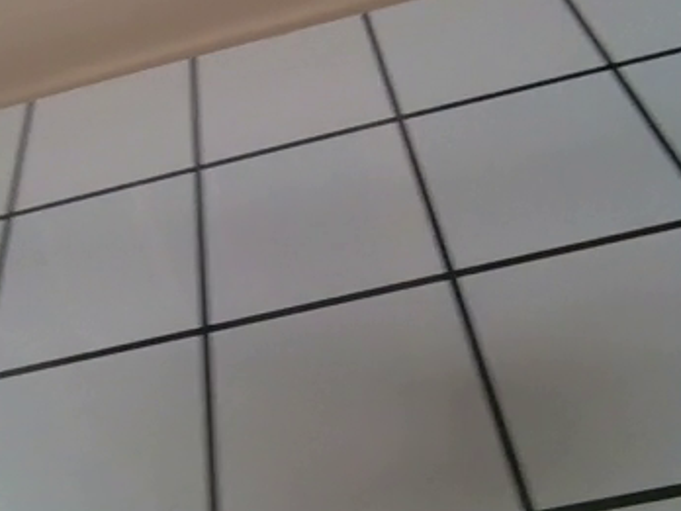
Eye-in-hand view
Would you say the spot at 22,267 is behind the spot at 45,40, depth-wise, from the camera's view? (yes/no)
no
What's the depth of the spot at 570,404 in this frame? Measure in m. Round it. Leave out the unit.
0.26
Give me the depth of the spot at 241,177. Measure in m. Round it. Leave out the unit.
0.37
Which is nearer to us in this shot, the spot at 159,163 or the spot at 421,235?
spot at 421,235
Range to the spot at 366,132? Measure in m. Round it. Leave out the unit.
0.37
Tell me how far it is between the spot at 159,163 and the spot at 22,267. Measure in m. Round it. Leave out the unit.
0.08
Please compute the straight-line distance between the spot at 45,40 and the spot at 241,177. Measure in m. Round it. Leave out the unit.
0.18
